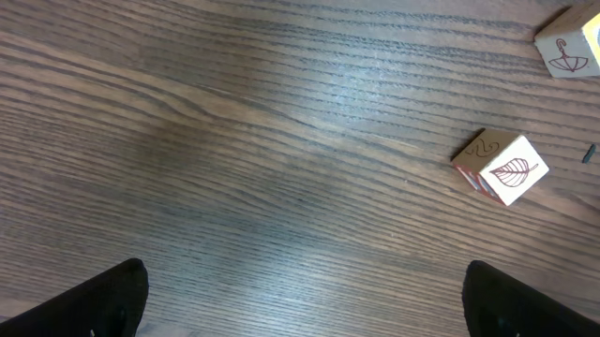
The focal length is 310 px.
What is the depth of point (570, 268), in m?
0.221
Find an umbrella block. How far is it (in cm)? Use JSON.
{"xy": [567, 51], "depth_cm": 16.5}
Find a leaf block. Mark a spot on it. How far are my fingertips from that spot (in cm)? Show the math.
Where the fingertips would meet: at (298, 276), depth ≈ 9.5 cm
Leaf block: at (507, 168), depth ≈ 16.5 cm
Ahead = object depth - fingertip depth = 16.5 - 9.5 = 7.0 cm
Right of the fingertips ≈ 11.4 cm
Down from the fingertips ≈ -3.4 cm
Straight-line distance = √(ahead² + right² + down²) = √(7.0² + 11.4² + (-3.4)²) = 13.8 cm
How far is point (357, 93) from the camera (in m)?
0.180
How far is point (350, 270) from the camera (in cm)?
20.7
